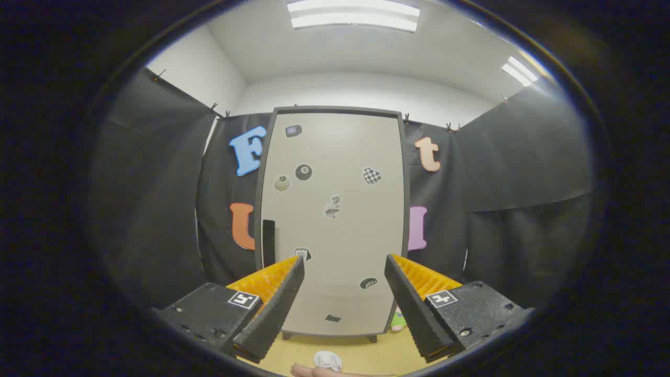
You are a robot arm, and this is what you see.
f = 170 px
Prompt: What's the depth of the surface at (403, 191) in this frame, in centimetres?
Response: 37.2 centimetres.

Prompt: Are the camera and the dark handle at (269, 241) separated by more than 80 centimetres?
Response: No.

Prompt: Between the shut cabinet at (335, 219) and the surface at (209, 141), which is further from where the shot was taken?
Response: The surface at (209, 141).

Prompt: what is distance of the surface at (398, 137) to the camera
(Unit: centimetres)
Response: 38.6 centimetres.

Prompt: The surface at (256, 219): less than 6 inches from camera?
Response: No.

